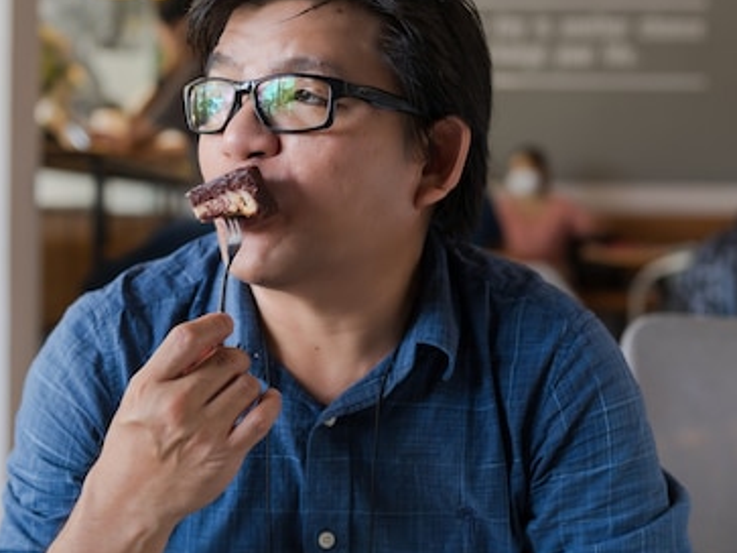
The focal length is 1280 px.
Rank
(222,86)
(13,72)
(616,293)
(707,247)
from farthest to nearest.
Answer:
(616,293), (707,247), (13,72), (222,86)

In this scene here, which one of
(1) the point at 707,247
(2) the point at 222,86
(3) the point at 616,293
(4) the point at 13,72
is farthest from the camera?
(3) the point at 616,293

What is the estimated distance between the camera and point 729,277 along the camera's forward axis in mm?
3368

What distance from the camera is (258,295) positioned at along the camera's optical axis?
4.24 feet

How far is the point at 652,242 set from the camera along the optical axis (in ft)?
27.0

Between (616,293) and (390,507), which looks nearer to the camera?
(390,507)

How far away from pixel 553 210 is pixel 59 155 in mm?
4812

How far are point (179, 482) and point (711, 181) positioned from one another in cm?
769

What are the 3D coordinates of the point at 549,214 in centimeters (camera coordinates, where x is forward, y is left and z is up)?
(765, -107, 37)

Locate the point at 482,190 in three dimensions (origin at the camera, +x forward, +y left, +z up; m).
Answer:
(1.41, -0.12, 0.09)

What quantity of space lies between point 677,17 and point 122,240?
16.5ft

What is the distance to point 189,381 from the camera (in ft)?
3.45

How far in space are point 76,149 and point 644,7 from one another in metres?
5.70

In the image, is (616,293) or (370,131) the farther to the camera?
(616,293)

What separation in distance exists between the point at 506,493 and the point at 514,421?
7 cm

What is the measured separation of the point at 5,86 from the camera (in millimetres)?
2693

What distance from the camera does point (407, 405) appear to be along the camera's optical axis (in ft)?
4.20

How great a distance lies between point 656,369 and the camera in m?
1.93

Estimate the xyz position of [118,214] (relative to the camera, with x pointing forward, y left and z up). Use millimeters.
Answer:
(4476, 879, 218)

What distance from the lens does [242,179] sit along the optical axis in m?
1.12

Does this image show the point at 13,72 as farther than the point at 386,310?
Yes

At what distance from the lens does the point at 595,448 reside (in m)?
1.25

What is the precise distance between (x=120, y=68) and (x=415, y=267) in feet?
19.1
